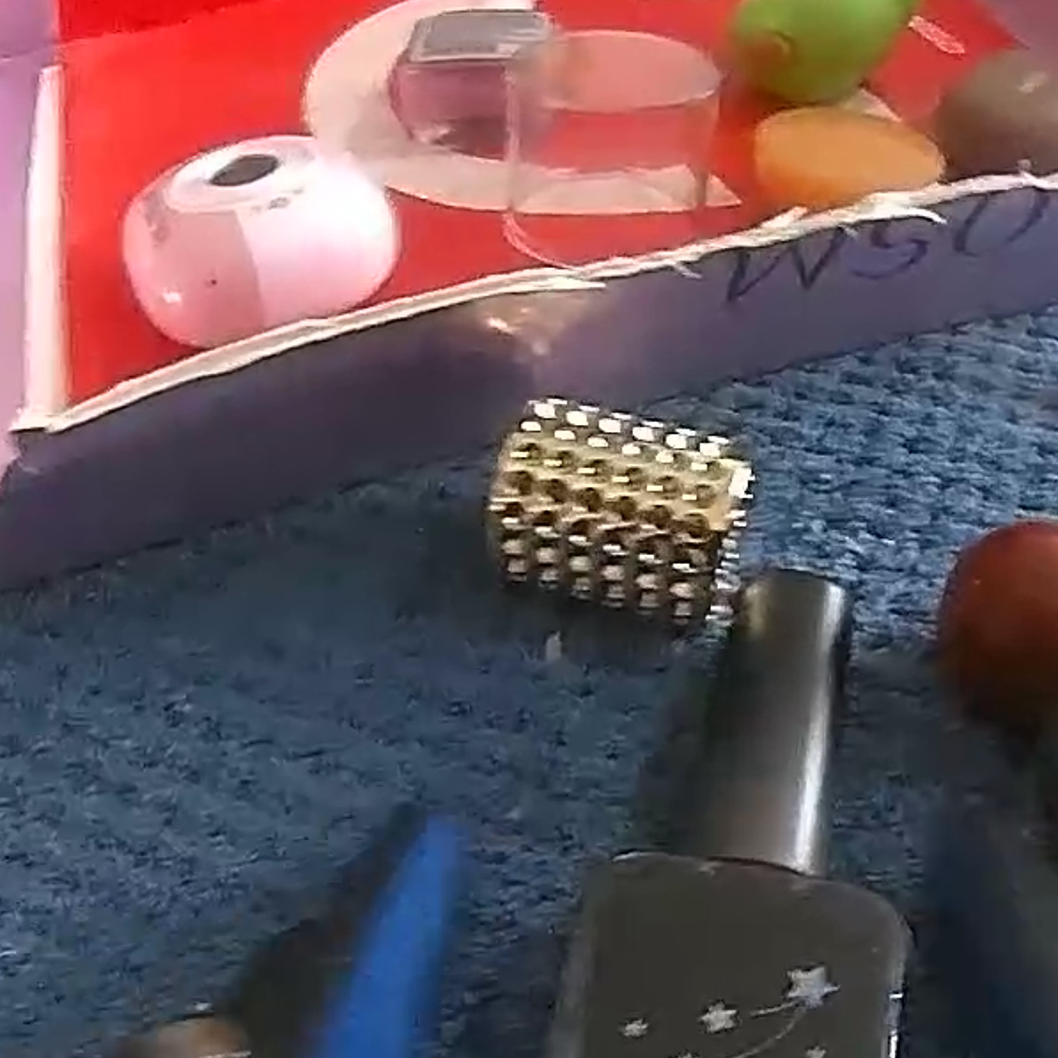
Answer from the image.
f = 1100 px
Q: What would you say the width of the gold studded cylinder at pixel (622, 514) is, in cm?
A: I'd say 3.1 centimeters.
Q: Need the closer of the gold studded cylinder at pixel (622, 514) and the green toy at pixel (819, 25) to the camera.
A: The gold studded cylinder is nearer.
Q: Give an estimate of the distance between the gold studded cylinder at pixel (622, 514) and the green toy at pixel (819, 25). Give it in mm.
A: Somewhere around 149 millimeters.
